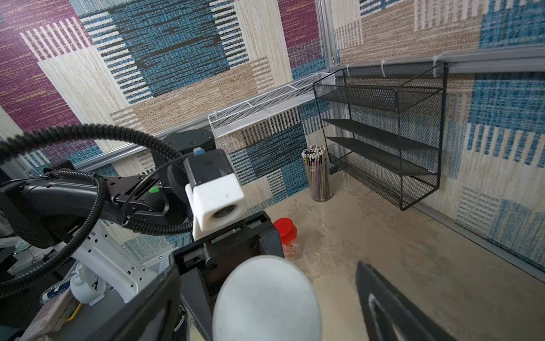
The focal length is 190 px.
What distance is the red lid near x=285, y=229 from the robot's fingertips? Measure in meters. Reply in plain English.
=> Approximately 0.448 metres.
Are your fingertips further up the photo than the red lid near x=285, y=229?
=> No.
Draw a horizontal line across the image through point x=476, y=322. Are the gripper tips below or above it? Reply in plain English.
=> In the image, the gripper tips are above point x=476, y=322.
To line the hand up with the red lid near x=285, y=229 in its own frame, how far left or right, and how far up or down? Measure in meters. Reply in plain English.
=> The gripper should go 0.043 metres right and 0.288 metres down.
